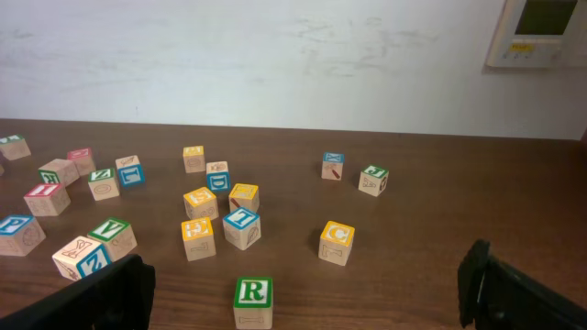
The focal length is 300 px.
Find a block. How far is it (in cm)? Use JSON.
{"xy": [21, 232], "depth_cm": 30.9}
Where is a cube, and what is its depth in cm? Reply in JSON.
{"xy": [80, 259], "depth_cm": 27.4}
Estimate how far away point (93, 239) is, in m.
0.300
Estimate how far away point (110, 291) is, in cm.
7.3
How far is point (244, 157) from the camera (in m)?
0.518
